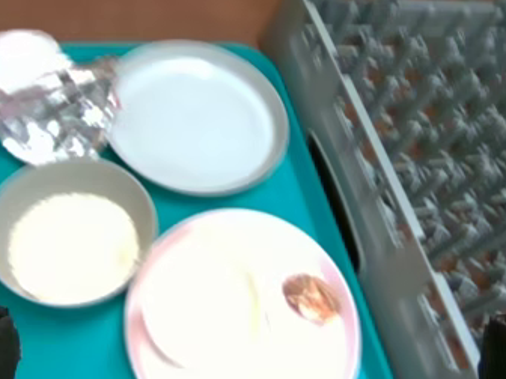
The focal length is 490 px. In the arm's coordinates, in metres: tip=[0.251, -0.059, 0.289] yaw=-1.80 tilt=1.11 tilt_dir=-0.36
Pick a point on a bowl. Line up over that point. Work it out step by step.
Bowl: at (92, 178)
Spot straight below the gripper: below the image
Gap right in the image ≈ -0.063 m
Gap up in the image ≈ 0.194 m
Image right, in the arm's axes = (cos(yaw), sin(yaw)) = (cos(-1.80), sin(-1.80)) = (-0.227, -0.974)
Image up, in the arm's axes = (-sin(yaw), cos(yaw)) = (0.974, -0.227)
Move = gap right · image right + gap up · image up = -0.063 · (-0.227, -0.974) + 0.194 · (0.974, -0.227) = (0.203, 0.017) m
Target = tip + move = (0.251, -0.059) + (0.203, 0.017) = (0.454, -0.042) m
Length of the move = √(0.203² + 0.017²) = 0.204 m
Lined up already (within 0.02 m)? 0.204 ≥ 0.02, so no
